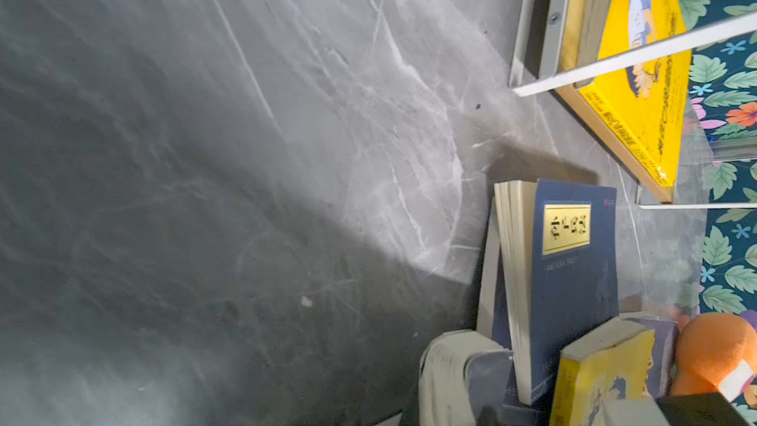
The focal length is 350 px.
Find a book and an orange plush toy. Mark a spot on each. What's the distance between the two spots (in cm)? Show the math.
Book: pixel (553, 217), depth: about 23.0 cm
Orange plush toy: pixel (719, 351), depth: about 51.7 cm
Difference in the image plane: about 40.0 cm
Depth difference = 51.7 - 23.0 = 28.7 cm
Straight-line distance = sqrt(difference in the image plane^2 + depth difference^2) = sqrt(40.0^2 + 28.7^2) = 49.2 cm
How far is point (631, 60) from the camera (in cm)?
19.0
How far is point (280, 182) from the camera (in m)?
0.146
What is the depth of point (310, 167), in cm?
15.4
